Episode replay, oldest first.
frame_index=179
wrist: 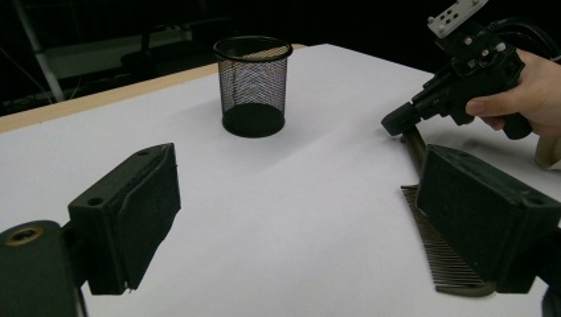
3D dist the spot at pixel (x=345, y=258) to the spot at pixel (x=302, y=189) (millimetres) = 83
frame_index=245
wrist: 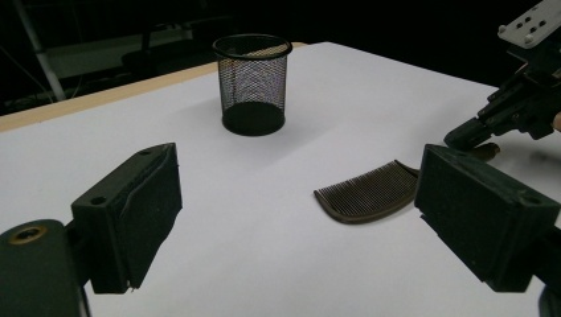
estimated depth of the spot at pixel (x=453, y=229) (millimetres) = 87
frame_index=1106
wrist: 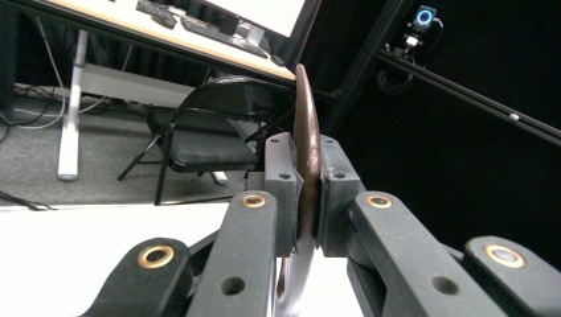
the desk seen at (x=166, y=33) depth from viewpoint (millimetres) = 1023
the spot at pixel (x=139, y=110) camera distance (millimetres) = 1991
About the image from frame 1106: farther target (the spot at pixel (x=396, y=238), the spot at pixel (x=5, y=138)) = spot at pixel (x=5, y=138)
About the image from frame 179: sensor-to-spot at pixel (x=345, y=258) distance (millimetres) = 227
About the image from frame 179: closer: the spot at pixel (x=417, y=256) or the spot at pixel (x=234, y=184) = spot at pixel (x=417, y=256)
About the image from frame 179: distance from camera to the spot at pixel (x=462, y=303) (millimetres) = 202
